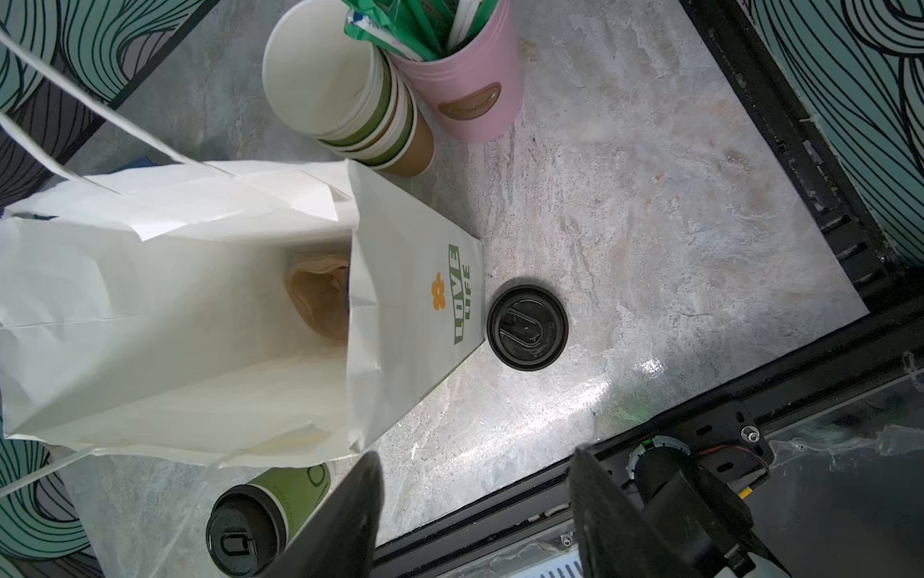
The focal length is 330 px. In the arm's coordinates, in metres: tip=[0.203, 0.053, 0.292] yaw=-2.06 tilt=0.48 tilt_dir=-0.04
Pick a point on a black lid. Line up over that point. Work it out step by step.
Black lid: pixel (527, 320)
Where the gripper would land: (526, 324)
Error right in the picture: about 0.001 m
Error up in the picture: about 0.004 m
Picture right, in the arm's axes = (cos(yaw), sin(yaw)) = (cos(-2.06), sin(-2.06)) = (-0.470, -0.883)
Picture up, in the arm's axes = (-sin(yaw), cos(yaw)) = (0.883, -0.470)
Move = error right * picture right + error up * picture up = 0.001 * (-0.470, -0.883) + 0.004 * (0.883, -0.470) = (0.003, -0.003) m
Target = tip + move = (0.203, 0.053) + (0.003, -0.003) = (0.206, 0.050) m
Distance to move = sqrt(0.003^2 + (-0.003)^2) = 0.004 m
Lined up before moving (within 0.02 m)? 0.004 < 0.02, so yes
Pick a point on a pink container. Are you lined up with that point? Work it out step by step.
Pink container: pixel (469, 85)
Where the gripper would land: (526, 324)
Error right in the picture: about -0.039 m
Error up in the picture: about 0.192 m
Picture right, in the arm's axes = (cos(yaw), sin(yaw)) = (cos(-2.06), sin(-2.06)) = (-0.470, -0.883)
Picture up, in the arm's axes = (-sin(yaw), cos(yaw)) = (0.883, -0.470)
Move = error right * picture right + error up * picture up = -0.039 * (-0.470, -0.883) + 0.192 * (0.883, -0.470) = (0.188, -0.056) m
Target = tip + move = (0.203, 0.053) + (0.188, -0.056) = (0.391, -0.003) m
Distance to move = sqrt(0.188^2 + (-0.056)^2) = 0.196 m
Lined up (within 0.02 m)? 0.196 >= 0.02, so no
